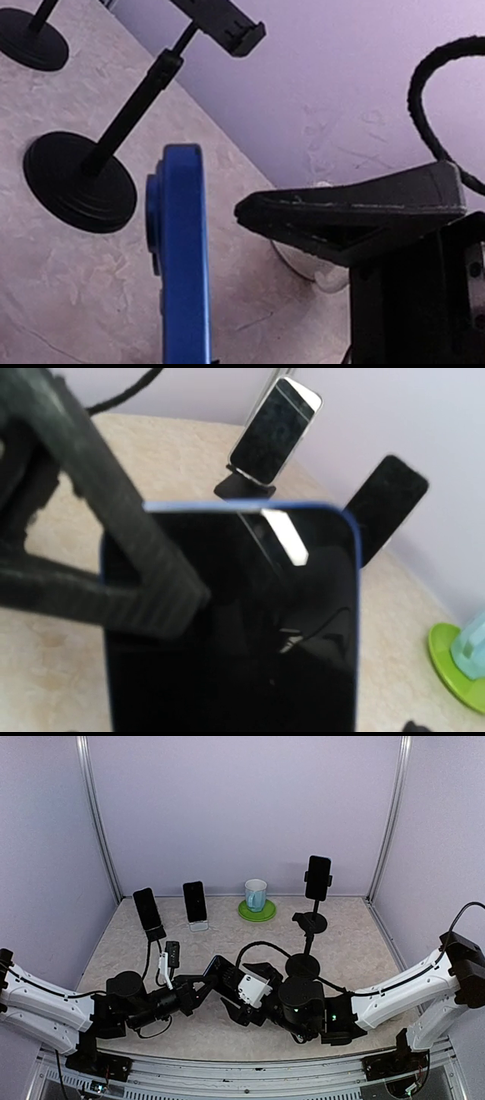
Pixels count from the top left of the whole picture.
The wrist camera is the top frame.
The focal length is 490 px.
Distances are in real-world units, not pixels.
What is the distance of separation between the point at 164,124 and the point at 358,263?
0.473 metres

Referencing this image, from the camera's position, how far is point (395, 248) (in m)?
0.184

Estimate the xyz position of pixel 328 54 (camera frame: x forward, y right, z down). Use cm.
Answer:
(74.1, 13.9, -19.8)

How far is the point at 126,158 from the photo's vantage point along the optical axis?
508 millimetres

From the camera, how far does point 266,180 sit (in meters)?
0.720

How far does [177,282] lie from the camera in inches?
3.02

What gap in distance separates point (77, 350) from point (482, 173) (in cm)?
61.6

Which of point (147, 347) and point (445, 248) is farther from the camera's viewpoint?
point (147, 347)

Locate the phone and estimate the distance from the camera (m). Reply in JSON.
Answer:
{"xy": [182, 298], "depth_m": 0.076}

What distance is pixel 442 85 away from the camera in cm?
68.0

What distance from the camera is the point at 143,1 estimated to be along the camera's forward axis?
86.0 cm

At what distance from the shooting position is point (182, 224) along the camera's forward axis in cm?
8.1

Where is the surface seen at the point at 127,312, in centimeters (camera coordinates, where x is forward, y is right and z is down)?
(35.8, -8.7, 10.1)

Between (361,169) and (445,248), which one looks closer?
(445,248)

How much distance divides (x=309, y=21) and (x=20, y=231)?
22.59 inches

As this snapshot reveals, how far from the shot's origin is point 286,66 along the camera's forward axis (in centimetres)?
77.3

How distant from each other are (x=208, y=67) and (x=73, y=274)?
556 mm

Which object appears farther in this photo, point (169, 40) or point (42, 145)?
point (169, 40)
